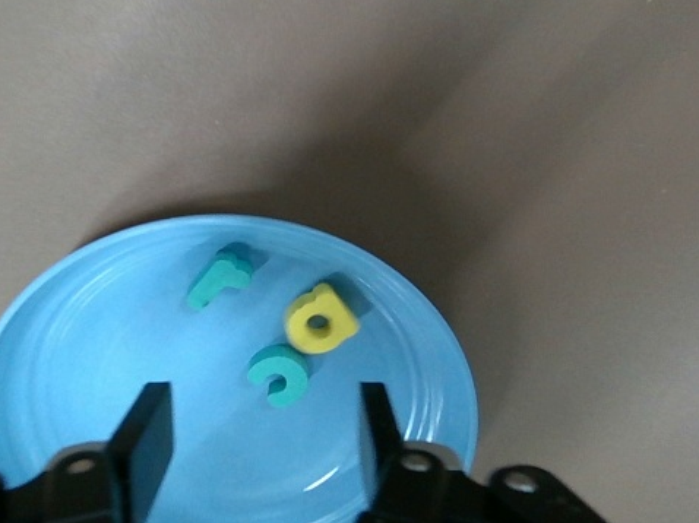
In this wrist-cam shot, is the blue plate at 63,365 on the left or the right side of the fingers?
Pretty sure it's left.
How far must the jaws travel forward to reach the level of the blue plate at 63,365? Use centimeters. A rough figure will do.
Around 7 centimeters to go.
